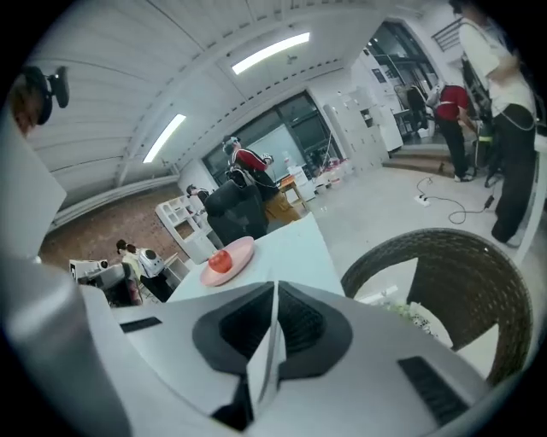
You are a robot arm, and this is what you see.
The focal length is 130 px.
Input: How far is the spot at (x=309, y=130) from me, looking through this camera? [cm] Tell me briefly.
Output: Maybe 300 centimeters.
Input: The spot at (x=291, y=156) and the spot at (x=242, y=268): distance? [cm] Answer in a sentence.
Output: It comes to 351 centimeters.
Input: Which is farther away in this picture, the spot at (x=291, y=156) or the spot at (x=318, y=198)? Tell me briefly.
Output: the spot at (x=291, y=156)
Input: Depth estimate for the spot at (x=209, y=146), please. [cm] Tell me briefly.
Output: Maybe 312 centimeters.
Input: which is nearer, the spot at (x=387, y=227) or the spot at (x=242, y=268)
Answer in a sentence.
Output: The spot at (x=242, y=268) is the nearer one.
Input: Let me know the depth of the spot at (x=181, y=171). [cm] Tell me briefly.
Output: 337 centimeters.
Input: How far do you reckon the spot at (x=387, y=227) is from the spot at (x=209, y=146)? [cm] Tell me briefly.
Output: About 424 centimeters apart.
